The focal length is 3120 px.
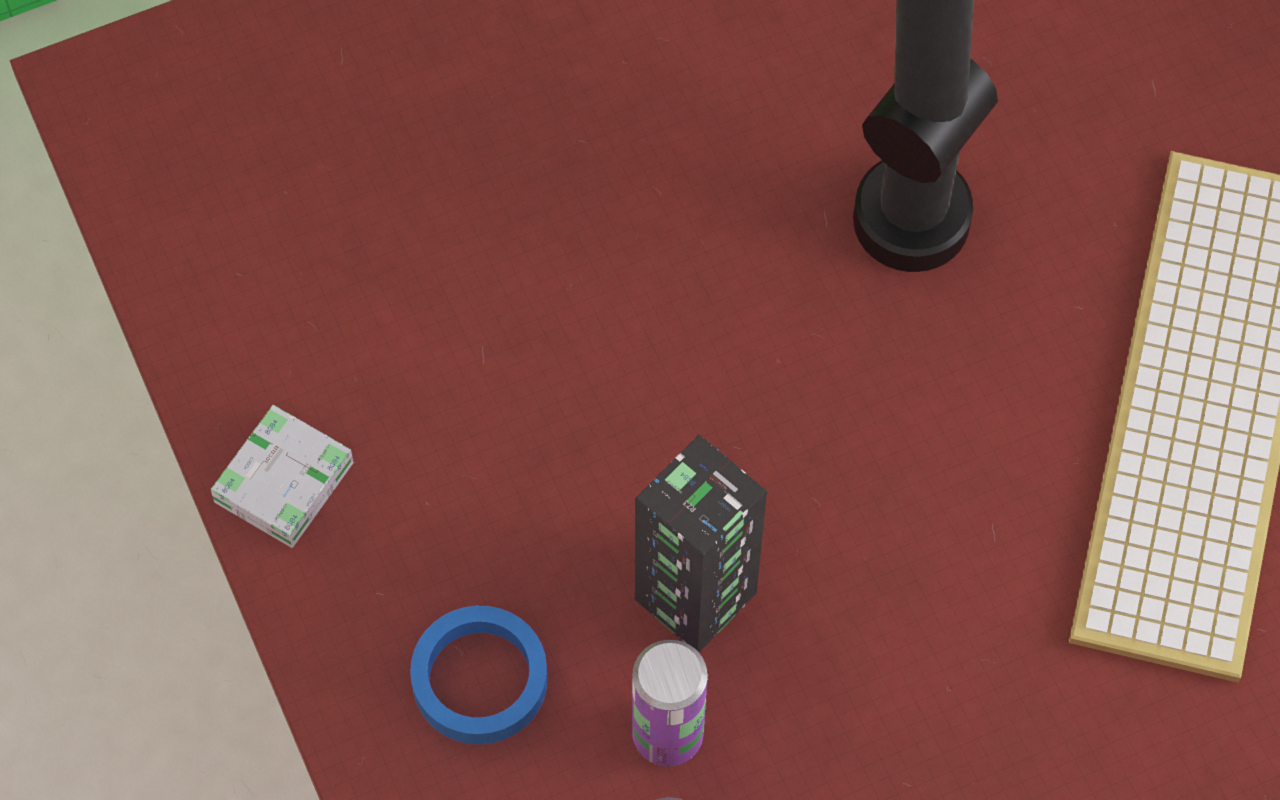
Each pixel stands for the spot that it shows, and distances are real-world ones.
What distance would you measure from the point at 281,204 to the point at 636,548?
0.459 meters

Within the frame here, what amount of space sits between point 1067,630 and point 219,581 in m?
1.143

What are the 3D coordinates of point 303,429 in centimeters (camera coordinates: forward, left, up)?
(240.7, 25.9, -2.3)

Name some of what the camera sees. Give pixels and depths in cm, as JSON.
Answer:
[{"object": "can", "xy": [668, 702], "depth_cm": 220.1}]

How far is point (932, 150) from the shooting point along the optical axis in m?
2.316

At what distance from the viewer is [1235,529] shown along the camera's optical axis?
93.90 inches

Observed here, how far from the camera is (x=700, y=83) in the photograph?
2.570m

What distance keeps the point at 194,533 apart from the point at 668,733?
1.113m

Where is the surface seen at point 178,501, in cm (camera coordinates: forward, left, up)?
(326.1, 48.2, -10.6)

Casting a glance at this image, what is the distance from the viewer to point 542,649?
2.334 metres

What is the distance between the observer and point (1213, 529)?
2385mm

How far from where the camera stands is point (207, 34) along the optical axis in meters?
2.588

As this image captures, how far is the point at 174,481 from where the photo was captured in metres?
3.270

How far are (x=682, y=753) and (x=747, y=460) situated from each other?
25.5 centimetres

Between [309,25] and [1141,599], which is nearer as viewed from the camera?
[1141,599]

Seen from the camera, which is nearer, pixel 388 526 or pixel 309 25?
pixel 388 526

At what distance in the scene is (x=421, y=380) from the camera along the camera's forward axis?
8.053 feet
